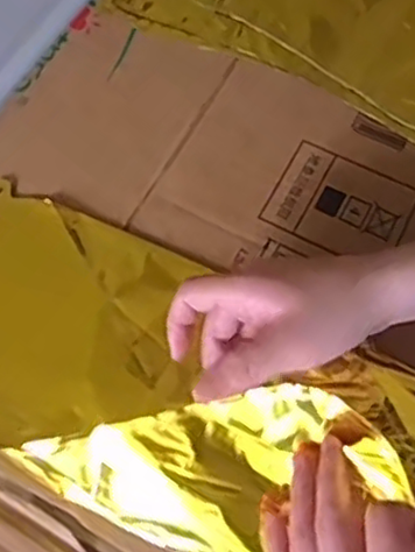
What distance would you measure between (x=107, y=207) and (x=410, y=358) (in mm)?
222

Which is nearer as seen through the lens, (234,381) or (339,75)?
(234,381)

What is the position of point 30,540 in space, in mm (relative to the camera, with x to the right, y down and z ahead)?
(-94, 142, 463)

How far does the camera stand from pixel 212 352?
41.9cm

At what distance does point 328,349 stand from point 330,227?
13.8cm

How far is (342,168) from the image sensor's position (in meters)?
0.50

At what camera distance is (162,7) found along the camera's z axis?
572 millimetres

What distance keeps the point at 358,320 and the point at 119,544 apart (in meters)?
0.19

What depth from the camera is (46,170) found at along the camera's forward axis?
53.9cm

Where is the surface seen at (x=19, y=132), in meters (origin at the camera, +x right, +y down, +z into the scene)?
(-0.135, -0.106, 0.557)

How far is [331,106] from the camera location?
0.52m

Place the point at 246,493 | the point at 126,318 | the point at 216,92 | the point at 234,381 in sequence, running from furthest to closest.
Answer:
the point at 216,92
the point at 126,318
the point at 246,493
the point at 234,381

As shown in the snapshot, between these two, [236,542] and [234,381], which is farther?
[236,542]

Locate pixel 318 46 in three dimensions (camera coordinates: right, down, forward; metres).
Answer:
(0.080, -0.167, 0.525)

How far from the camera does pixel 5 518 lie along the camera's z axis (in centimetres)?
46.9

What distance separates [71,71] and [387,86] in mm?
237

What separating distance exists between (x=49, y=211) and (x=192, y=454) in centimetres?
20.1

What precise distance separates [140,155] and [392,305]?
23.1cm

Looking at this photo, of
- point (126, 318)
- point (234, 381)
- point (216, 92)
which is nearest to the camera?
point (234, 381)

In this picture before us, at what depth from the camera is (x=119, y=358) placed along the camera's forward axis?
1.578 feet

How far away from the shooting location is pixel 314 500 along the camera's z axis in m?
0.38

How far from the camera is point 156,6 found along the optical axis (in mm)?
574

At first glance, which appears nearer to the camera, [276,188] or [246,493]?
[246,493]
